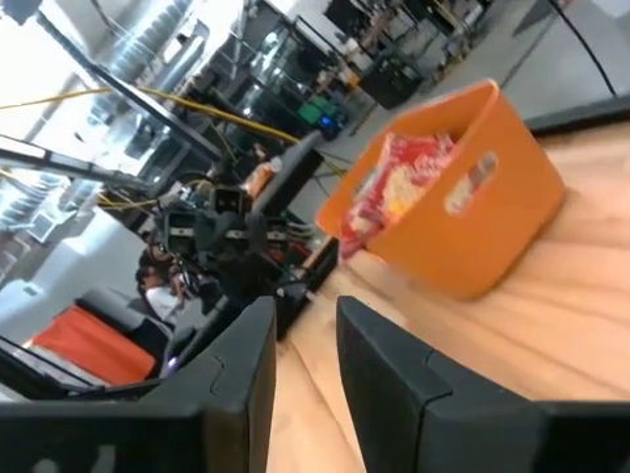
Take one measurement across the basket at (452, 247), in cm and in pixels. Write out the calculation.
Physical size ≈ 16.5 cm
Edges: (389, 266), (516, 114)
Size in pixels = sqrt((516 - 389)^2 + (266 - 114)^2) = 198 px
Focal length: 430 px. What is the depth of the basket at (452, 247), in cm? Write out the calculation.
Depth = focal length * physical size / size in pixels = 430 * 16.5 / 198 = 35.8 cm
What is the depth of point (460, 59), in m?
4.137
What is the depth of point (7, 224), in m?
4.584
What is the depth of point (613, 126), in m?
0.390
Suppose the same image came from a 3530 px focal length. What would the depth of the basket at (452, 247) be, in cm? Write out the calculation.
Depth = focal length * physical size / size in pixels = 3530 * 16.5 / 198 = 294.2 cm
